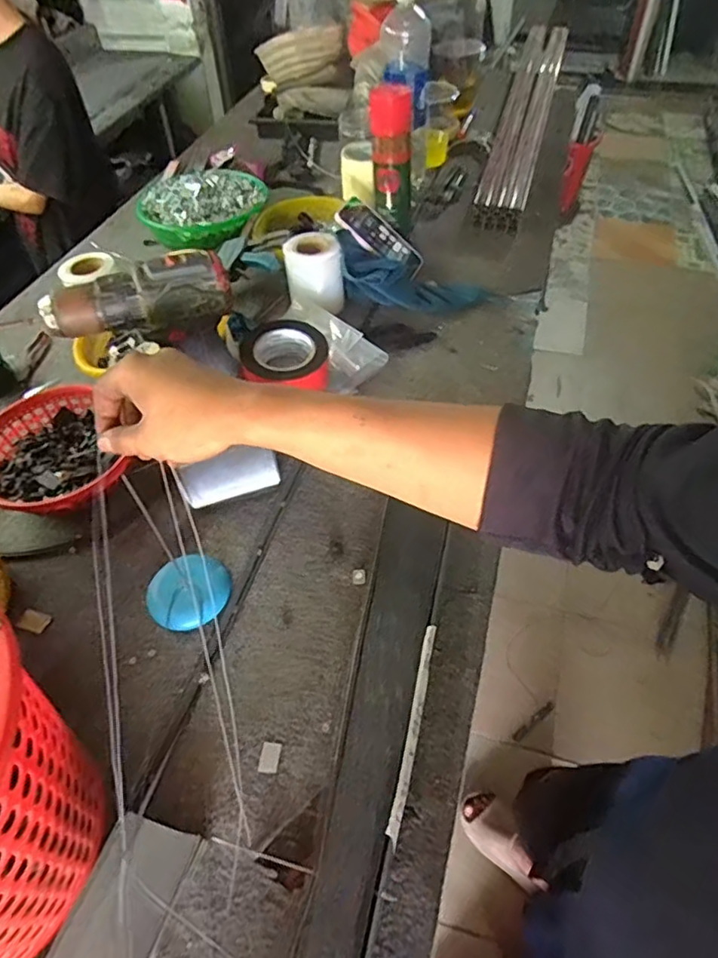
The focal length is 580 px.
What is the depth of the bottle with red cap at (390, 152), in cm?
98.1
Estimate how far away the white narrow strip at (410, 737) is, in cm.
53.2
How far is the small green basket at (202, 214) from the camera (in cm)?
106.6
